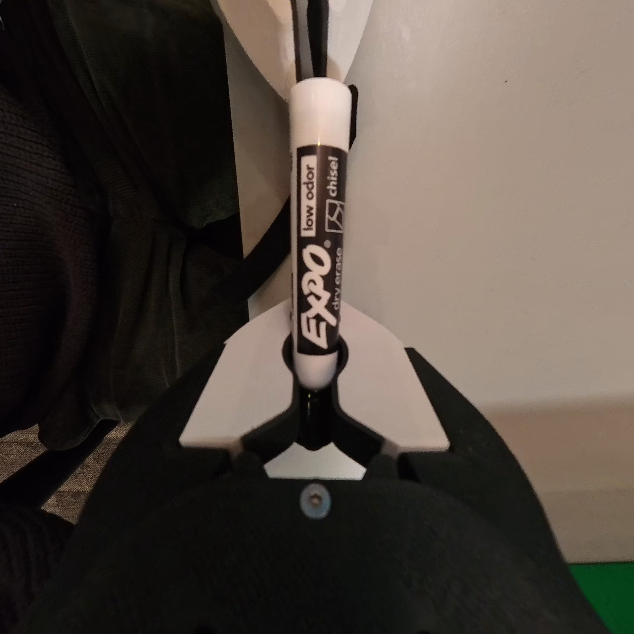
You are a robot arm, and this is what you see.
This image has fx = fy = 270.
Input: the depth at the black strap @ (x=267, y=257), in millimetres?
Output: 180 millimetres
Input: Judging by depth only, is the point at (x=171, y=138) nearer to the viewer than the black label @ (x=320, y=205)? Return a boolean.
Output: false
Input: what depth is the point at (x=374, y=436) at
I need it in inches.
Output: 2.6 inches
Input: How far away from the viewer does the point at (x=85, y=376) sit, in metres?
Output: 0.268 metres
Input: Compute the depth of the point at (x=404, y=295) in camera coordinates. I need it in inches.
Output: 7.3 inches
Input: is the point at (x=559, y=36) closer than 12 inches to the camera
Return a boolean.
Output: true
